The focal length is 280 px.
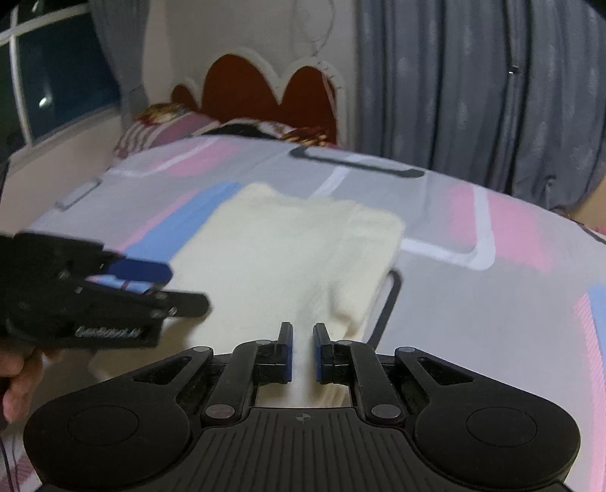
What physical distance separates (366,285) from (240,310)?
87mm

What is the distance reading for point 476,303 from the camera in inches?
8.09

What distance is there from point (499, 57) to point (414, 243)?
3.657 ft

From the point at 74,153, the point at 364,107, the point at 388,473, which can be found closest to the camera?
the point at 388,473

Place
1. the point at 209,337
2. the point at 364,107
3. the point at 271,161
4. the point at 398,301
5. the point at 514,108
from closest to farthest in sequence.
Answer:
the point at 209,337, the point at 398,301, the point at 271,161, the point at 514,108, the point at 364,107

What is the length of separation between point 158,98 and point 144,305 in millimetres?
2075

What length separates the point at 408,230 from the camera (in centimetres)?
28.7

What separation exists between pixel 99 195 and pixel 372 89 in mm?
1114

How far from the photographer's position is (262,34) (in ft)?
3.73

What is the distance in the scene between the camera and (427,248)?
0.26 meters

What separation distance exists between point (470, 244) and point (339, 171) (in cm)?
22.8

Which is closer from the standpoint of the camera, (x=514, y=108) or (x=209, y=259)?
(x=209, y=259)

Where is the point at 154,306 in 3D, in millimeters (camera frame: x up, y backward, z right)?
(-24, -132, -79)

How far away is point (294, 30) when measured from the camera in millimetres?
1070

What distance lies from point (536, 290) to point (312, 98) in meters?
1.32

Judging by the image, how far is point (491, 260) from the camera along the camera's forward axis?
244 millimetres

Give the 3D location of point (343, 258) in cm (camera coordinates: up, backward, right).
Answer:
(0.2, -21.4, 3.0)

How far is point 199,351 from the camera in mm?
85

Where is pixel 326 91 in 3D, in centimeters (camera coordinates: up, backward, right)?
(80.8, -116.3, 10.6)

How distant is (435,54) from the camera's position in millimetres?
794

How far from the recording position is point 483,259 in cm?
24.6

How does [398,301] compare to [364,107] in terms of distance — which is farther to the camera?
[364,107]

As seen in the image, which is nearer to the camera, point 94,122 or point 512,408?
point 512,408
